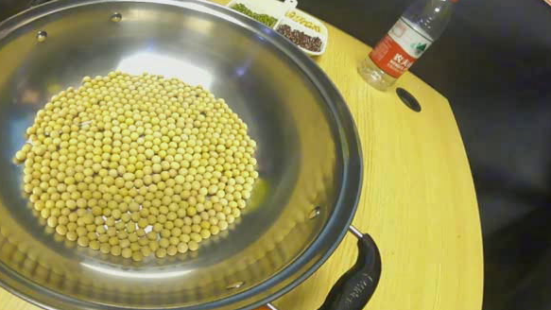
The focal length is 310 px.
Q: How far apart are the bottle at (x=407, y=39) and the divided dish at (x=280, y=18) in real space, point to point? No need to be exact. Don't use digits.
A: Twenty centimetres.
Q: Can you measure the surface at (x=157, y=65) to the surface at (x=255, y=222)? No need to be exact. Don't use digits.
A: Fifteen centimetres.
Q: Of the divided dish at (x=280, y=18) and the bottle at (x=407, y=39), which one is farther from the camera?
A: The divided dish.
